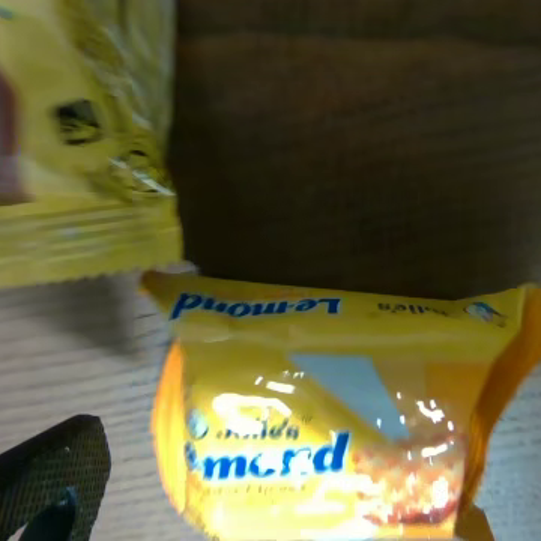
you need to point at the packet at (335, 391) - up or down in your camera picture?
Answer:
To aim directly at the packet at (335, 391), the end effector must shift, in its own camera frame, up.
